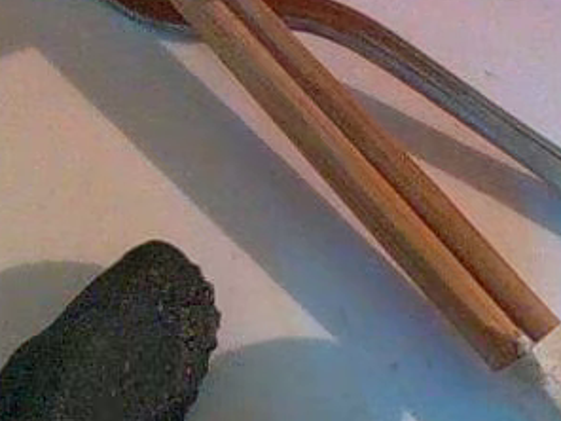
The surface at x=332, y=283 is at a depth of 12.5cm.
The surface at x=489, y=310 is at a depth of 10.5cm.
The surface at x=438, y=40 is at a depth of 15.4cm.
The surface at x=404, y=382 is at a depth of 12.0cm.
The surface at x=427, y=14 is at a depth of 15.7cm.
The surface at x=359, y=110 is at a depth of 11.2cm.
